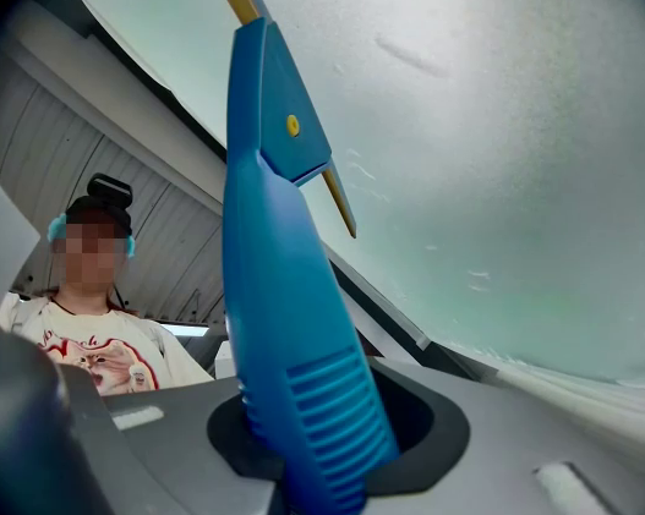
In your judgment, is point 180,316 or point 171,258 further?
point 180,316

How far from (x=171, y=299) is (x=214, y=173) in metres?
1.744

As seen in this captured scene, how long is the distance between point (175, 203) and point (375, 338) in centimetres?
228.7

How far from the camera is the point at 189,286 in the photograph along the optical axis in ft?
7.058

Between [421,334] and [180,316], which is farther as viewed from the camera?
[180,316]

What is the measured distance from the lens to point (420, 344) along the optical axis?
718 millimetres

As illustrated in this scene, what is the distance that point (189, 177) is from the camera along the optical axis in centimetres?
126.0

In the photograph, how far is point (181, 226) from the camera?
1.676m

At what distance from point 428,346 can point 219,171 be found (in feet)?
6.197

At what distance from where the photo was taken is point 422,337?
0.720 meters

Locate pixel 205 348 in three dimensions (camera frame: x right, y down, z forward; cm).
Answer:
(-228.7, 169.6, 304.8)

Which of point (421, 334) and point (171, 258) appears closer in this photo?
point (421, 334)

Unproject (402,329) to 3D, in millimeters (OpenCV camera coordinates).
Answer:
(366, 337, 772)

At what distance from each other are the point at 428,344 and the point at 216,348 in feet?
13.067

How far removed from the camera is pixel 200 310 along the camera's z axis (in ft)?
8.242

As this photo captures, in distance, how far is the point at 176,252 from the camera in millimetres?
1786

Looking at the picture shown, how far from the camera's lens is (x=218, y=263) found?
2.294 metres
